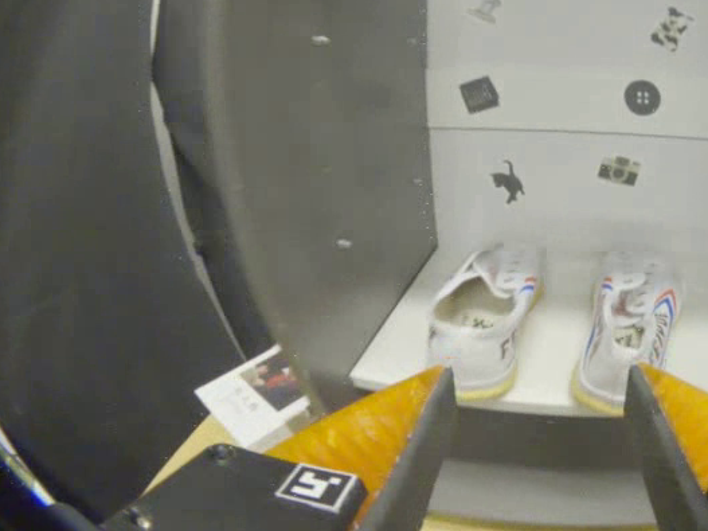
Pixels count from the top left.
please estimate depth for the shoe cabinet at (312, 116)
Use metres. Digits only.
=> 0.277
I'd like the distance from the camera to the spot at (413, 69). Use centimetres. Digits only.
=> 39.8
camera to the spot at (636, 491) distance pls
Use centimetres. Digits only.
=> 35.6
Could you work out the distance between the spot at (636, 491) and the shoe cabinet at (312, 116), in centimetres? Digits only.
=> 51.7
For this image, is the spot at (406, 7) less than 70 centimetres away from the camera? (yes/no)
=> yes
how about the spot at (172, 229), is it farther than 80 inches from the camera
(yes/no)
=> no
